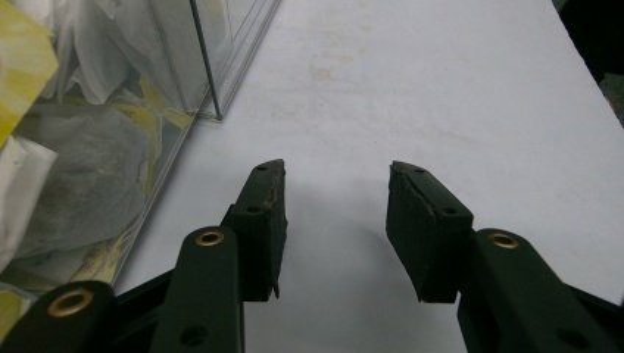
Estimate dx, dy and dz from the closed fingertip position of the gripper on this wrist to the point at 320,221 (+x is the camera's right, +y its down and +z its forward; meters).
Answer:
(-0.006, 0.008, 0.005)

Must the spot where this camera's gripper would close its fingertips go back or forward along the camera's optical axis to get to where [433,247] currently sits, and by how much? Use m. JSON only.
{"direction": "back", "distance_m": 0.040}

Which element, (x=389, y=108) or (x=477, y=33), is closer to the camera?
(x=389, y=108)

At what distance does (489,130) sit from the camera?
0.148 meters

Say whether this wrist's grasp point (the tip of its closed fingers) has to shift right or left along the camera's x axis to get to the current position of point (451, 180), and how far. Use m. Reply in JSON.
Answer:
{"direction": "right", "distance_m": 0.049}

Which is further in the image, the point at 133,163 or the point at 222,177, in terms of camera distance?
the point at 222,177

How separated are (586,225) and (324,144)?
0.108 m

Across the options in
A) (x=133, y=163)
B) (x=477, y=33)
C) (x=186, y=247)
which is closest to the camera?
(x=186, y=247)

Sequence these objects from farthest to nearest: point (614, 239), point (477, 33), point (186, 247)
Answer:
point (477, 33)
point (614, 239)
point (186, 247)

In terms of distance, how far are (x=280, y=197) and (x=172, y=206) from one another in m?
0.050

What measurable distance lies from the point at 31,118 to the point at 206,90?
0.249 feet

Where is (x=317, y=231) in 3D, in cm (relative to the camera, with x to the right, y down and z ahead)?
(0.2, 2.0, 11.5)

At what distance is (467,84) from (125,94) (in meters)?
0.155

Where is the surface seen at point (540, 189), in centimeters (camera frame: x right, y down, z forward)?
(9.6, 0.5, 13.2)

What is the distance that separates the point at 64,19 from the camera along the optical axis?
0.070m

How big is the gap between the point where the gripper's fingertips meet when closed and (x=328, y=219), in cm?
1.0

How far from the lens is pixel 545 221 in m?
0.124

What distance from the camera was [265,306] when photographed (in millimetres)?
100

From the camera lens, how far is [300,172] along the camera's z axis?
128 mm

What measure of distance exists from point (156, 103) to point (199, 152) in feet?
0.096

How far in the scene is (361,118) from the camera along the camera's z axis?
0.481ft

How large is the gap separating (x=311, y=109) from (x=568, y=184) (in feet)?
0.378

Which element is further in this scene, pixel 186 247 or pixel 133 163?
pixel 133 163

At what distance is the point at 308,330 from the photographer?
0.320 ft

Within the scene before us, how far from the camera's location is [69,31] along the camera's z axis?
0.234ft

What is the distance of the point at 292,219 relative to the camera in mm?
117

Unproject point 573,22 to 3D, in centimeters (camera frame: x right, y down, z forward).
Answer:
(84.3, -49.7, 101.9)
